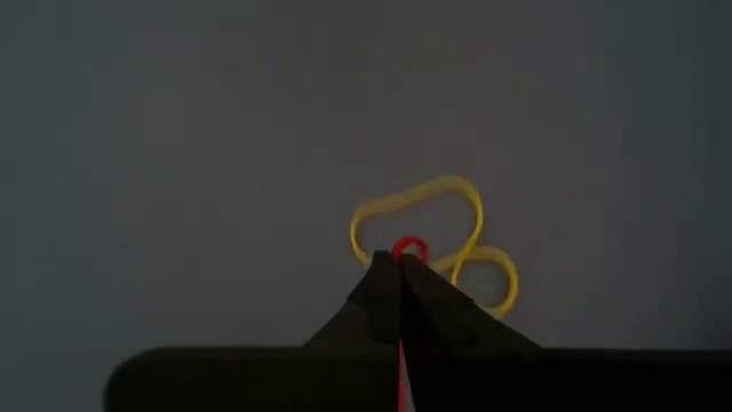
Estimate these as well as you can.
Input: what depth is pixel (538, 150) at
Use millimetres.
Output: 199 millimetres
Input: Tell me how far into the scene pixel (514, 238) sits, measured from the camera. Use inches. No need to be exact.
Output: 7 inches
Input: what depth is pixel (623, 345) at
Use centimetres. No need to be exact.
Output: 18 centimetres
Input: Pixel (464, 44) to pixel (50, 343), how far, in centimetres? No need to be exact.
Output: 25 centimetres
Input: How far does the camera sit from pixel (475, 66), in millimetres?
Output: 207 millimetres
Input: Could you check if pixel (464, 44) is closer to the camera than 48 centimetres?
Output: yes
